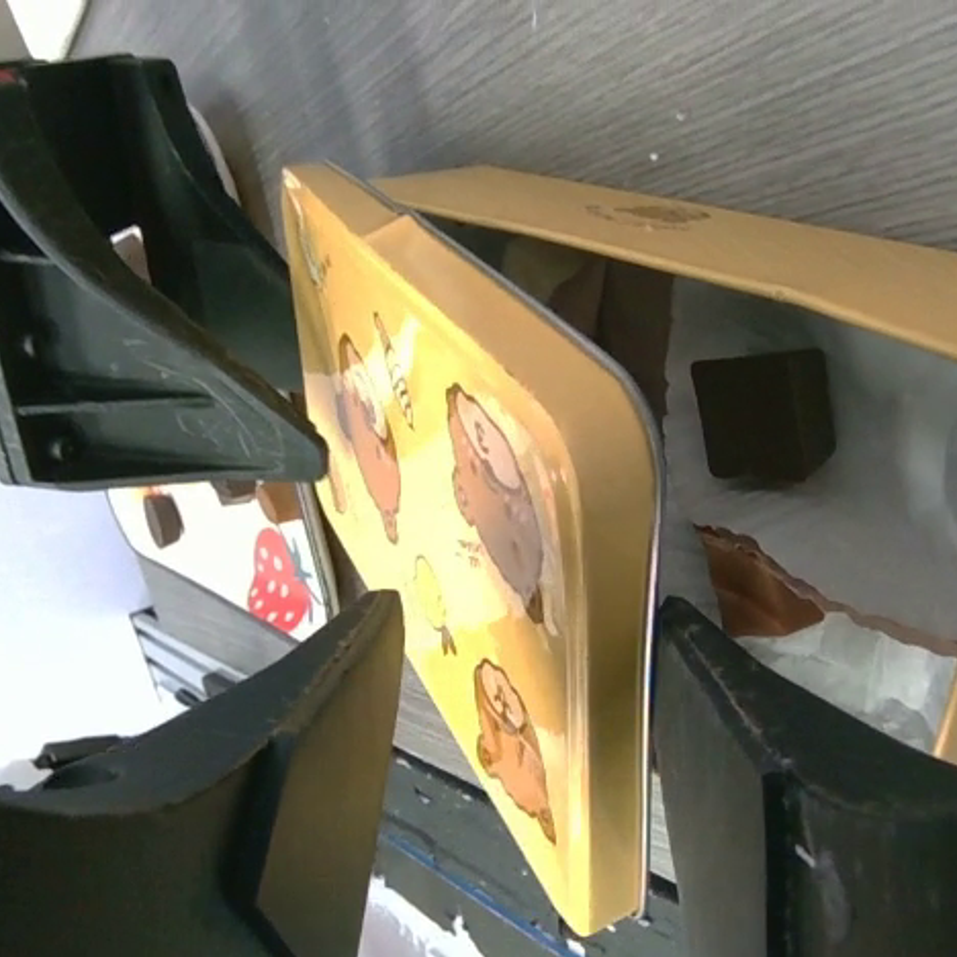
Is the closest approach of the TCP's axis to the bear-print lid at pixel 491,489 within 4 cm? -> Yep
